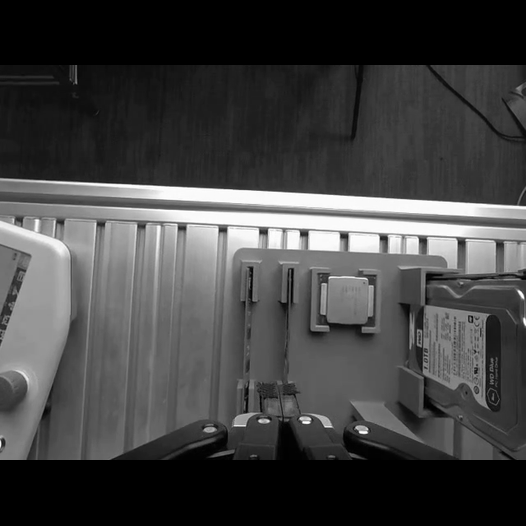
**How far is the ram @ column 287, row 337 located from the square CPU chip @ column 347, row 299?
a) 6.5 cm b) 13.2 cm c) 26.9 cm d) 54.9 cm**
a)

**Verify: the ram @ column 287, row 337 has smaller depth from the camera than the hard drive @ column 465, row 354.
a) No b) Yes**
a)

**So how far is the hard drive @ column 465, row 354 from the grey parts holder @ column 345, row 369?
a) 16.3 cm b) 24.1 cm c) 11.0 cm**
c)

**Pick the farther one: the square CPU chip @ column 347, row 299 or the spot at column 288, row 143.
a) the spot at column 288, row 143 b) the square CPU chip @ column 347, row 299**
a)

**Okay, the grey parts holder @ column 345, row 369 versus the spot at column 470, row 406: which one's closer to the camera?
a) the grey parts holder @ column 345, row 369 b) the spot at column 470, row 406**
b)

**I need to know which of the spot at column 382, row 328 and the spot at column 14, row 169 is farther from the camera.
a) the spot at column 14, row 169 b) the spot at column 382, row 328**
a)

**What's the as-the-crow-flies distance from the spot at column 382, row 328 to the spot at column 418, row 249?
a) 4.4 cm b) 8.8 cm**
b)

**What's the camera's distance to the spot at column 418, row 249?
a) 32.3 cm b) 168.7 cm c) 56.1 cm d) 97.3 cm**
a)

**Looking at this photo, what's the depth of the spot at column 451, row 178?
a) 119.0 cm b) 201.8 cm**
a)

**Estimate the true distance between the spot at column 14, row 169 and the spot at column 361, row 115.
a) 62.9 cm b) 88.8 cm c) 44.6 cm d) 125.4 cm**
d)

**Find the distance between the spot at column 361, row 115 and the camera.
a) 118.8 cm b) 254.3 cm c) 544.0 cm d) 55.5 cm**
a)

